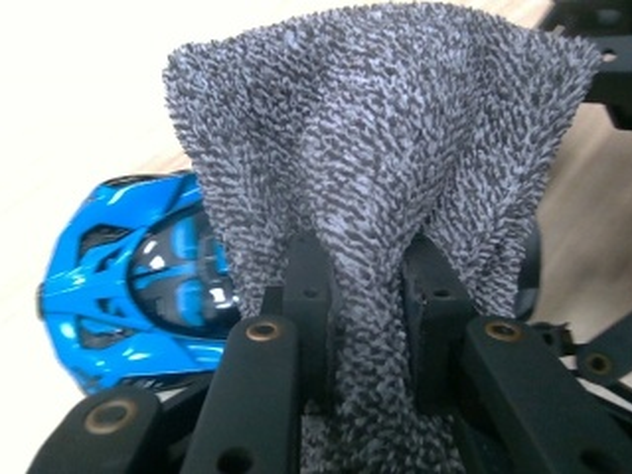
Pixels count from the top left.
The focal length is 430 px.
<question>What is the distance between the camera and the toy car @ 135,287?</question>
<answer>126 millimeters</answer>
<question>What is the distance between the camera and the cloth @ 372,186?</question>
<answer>82 millimeters</answer>
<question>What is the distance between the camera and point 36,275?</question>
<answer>149 millimeters</answer>
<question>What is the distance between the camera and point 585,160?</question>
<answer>167 millimeters</answer>
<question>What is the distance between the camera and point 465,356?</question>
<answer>69 millimeters</answer>
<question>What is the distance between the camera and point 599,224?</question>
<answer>159 millimeters</answer>
